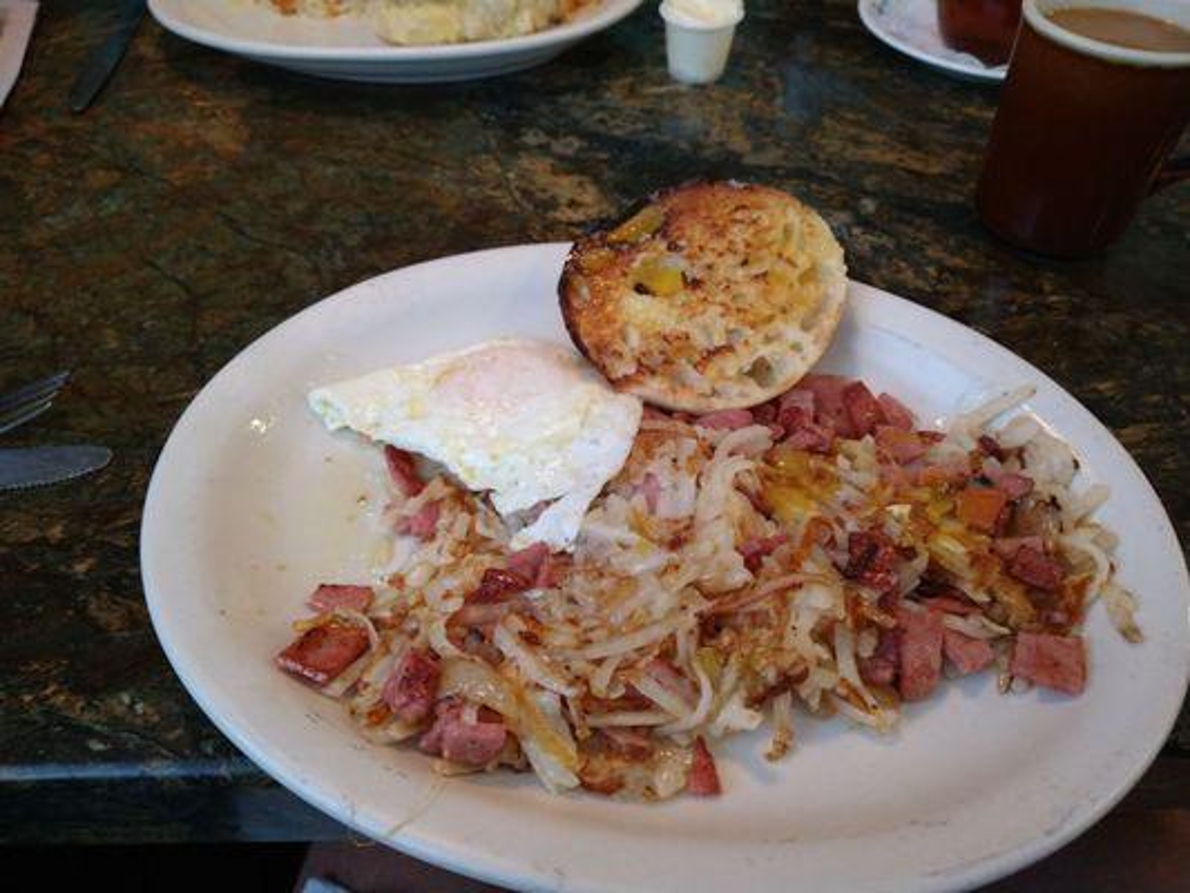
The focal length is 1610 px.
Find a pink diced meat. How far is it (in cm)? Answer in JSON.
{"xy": [918, 653], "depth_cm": 43.5}
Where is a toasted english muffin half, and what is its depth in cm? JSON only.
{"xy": [706, 295], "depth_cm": 52.9}
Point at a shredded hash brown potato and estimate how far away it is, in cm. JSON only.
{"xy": [720, 590], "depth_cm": 44.6}
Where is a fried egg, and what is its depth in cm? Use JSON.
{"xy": [501, 427], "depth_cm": 48.9}
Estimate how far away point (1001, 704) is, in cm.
43.2
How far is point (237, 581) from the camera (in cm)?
44.4
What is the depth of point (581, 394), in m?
0.498
